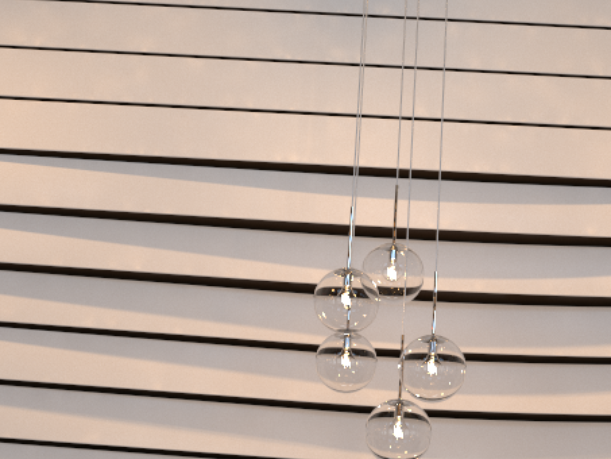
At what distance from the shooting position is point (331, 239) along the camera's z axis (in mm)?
3903

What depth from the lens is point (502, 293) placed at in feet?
12.5

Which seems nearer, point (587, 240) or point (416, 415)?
point (416, 415)

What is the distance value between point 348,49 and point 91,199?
969mm

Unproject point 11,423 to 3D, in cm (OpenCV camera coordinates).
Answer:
(-94, 62, 384)

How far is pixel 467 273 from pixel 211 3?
124 centimetres

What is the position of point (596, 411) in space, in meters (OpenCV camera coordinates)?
(0.95, 0.59, 3.80)

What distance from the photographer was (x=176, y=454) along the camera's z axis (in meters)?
4.00

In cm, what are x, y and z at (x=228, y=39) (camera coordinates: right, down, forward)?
(-25, -62, 400)

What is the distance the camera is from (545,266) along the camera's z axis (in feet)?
12.6

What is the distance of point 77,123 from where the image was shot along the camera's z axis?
12.9ft

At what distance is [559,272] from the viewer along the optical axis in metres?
3.82

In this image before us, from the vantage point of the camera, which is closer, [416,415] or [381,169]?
[416,415]

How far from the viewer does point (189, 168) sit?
12.8 ft

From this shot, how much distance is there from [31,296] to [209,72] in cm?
93

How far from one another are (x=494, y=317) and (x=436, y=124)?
660 mm

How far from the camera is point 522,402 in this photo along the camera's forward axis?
3856 millimetres

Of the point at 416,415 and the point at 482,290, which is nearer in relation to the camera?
the point at 416,415

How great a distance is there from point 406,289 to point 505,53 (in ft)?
3.92

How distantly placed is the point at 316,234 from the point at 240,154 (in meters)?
0.35

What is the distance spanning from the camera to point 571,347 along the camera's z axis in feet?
12.5
